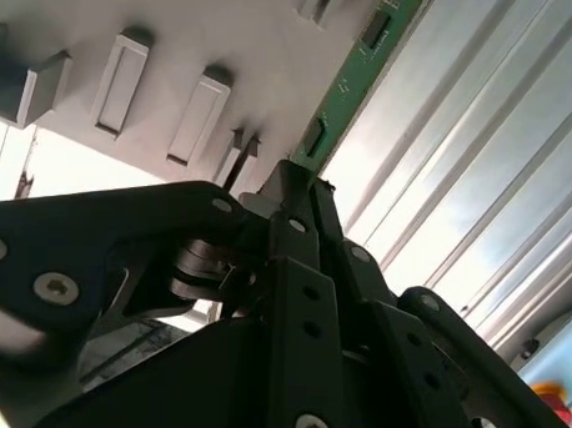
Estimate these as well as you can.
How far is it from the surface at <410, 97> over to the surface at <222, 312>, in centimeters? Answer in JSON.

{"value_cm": 21.5}

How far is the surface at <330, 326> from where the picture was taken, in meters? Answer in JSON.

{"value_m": 0.089}

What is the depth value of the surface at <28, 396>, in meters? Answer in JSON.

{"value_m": 0.067}

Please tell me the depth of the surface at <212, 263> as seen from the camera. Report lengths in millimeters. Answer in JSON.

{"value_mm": 114}

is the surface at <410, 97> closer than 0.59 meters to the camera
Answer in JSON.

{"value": true}

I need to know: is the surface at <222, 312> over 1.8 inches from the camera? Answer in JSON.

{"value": true}

